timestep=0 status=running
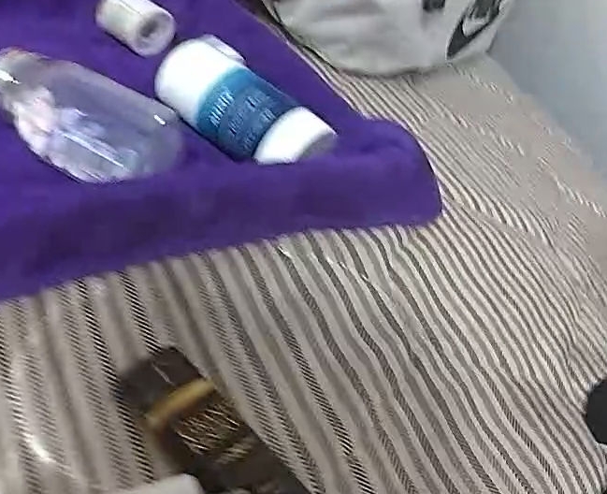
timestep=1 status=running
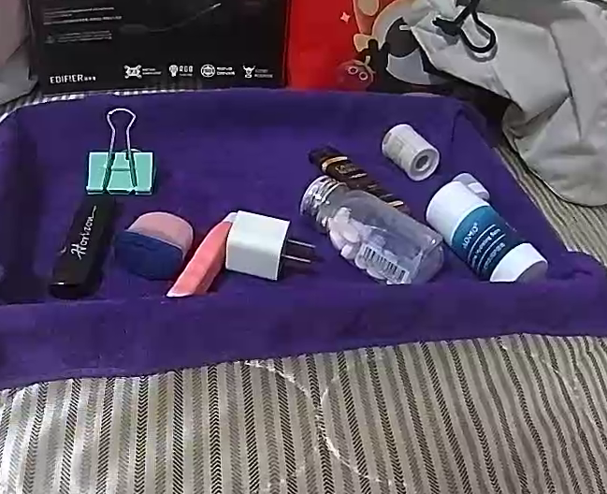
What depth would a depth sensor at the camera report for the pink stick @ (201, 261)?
28.9 centimeters

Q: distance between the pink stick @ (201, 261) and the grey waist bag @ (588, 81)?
30.8 centimeters

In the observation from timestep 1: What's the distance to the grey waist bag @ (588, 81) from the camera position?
37.3 centimeters

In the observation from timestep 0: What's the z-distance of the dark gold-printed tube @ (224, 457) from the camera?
14.7 centimeters

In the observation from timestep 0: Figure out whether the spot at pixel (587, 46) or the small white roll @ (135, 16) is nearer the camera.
the small white roll @ (135, 16)

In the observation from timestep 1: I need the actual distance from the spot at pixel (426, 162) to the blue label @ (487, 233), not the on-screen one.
10.0 centimeters

